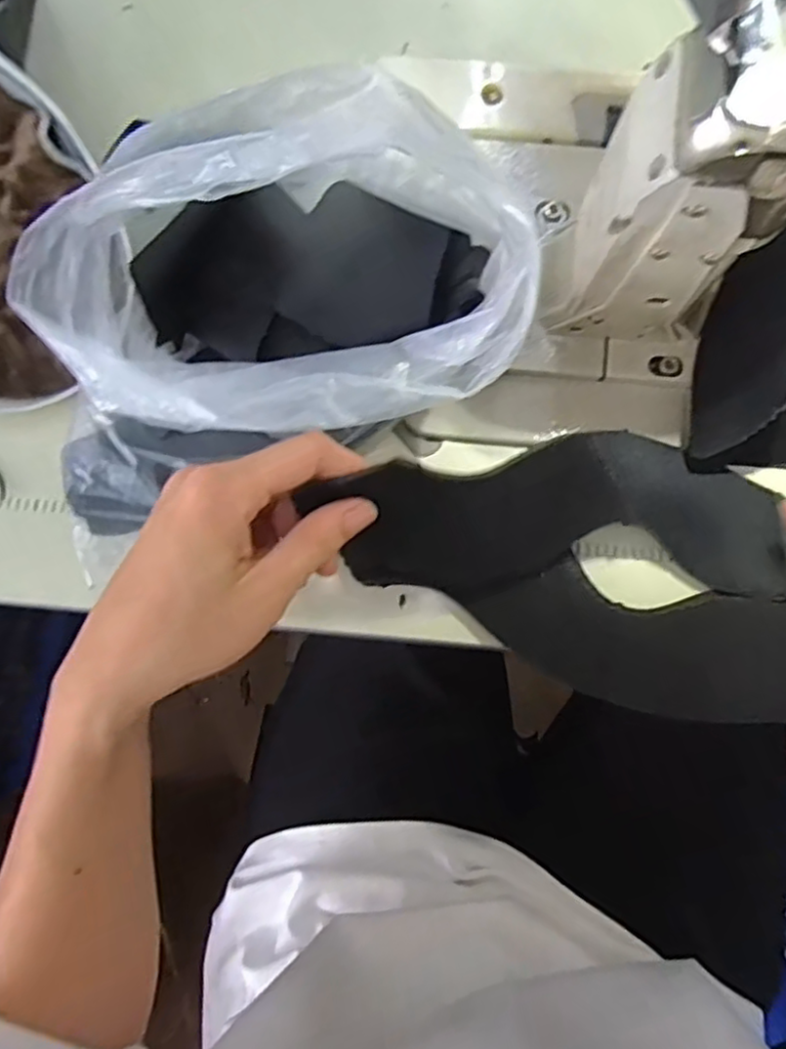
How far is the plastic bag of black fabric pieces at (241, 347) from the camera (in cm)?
32.0
